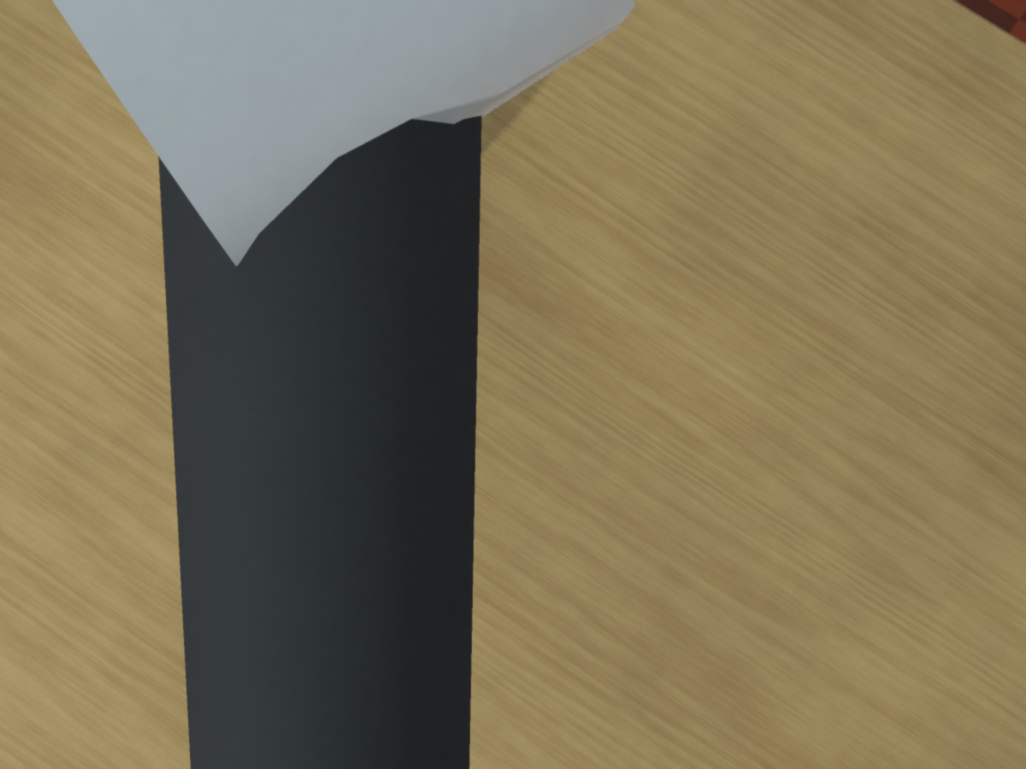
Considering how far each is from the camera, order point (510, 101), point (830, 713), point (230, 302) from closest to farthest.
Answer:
point (230, 302), point (830, 713), point (510, 101)

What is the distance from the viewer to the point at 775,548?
51.1 centimetres

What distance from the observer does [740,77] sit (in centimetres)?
54.1

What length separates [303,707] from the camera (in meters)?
0.257

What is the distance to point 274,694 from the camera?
0.840 feet

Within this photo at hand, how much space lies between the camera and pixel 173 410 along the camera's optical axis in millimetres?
254

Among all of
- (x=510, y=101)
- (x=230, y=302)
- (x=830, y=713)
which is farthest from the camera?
(x=510, y=101)

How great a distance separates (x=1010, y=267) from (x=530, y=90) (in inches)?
7.34

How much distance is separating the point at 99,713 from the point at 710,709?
21.0 cm

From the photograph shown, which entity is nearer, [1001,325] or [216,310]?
[216,310]

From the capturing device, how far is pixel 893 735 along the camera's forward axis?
0.499 m

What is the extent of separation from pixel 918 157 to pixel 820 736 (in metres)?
0.212

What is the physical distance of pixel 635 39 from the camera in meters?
0.544

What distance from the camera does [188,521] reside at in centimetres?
25.8

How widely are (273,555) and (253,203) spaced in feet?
0.203

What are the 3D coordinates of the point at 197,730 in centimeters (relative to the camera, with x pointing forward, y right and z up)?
(27.2, -5.9, -6.5)

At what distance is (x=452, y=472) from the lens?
25.7 centimetres

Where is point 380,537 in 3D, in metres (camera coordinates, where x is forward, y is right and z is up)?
(0.250, -0.023, -0.026)

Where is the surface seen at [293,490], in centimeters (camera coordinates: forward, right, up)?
(24.4, -3.7, -1.8)

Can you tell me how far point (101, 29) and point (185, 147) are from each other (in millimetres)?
20

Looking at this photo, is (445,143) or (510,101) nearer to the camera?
(445,143)

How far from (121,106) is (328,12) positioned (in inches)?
13.94
